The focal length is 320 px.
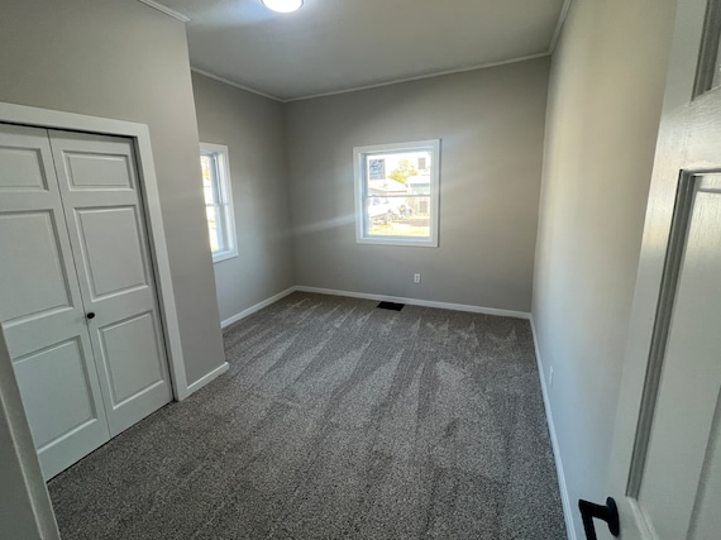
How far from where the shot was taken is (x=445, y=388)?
2542 millimetres

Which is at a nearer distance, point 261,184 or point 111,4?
point 111,4

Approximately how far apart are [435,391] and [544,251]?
1.53 metres

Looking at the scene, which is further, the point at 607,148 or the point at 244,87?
the point at 244,87

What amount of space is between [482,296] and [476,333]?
62cm

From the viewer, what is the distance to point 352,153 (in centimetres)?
406

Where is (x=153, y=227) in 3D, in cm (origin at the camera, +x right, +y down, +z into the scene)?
(-140, -30, 212)

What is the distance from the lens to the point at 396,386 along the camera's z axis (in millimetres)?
2590

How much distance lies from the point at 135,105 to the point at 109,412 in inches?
77.3

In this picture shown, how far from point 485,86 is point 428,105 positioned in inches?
23.7

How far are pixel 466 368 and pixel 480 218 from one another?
1.74 meters

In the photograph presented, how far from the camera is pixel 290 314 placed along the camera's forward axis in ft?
13.3

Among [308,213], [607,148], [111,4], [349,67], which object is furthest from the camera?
[308,213]

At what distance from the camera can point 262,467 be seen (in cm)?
188

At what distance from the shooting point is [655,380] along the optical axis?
568 mm

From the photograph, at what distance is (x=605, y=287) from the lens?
45.7 inches

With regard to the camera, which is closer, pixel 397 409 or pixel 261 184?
pixel 397 409

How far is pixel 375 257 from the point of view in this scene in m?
4.32

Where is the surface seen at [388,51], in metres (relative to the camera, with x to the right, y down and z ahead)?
(0.25, -1.97, 2.81)

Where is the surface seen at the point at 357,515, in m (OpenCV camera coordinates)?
(-0.02, 1.18, 1.60)

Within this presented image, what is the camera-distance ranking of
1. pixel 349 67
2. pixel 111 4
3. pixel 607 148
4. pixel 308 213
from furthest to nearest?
pixel 308 213 > pixel 349 67 > pixel 111 4 > pixel 607 148

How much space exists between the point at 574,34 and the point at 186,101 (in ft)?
8.35

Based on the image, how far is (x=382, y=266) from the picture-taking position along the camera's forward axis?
4.31 m
